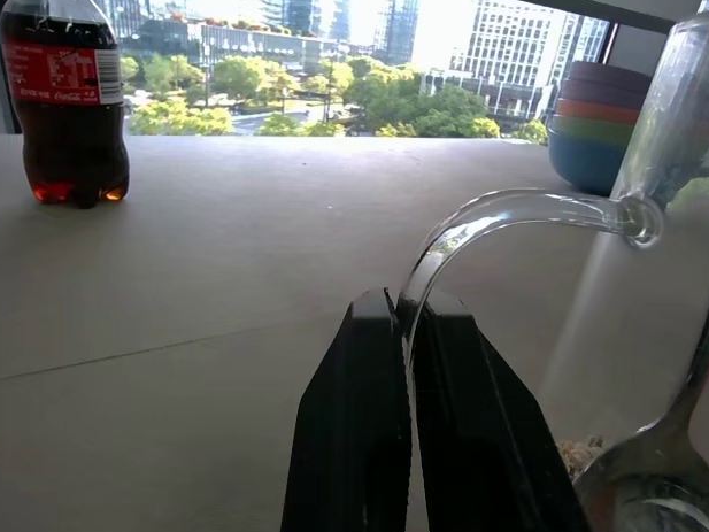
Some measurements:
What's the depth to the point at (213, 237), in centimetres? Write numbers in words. twenty-seven centimetres
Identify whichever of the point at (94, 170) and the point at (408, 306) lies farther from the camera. the point at (94, 170)
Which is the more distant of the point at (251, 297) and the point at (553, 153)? the point at (553, 153)
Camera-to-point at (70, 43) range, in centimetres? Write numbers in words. twenty-five centimetres
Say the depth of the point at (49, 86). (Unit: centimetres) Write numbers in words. twenty-five centimetres
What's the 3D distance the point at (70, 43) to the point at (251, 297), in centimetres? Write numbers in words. eighteen centimetres
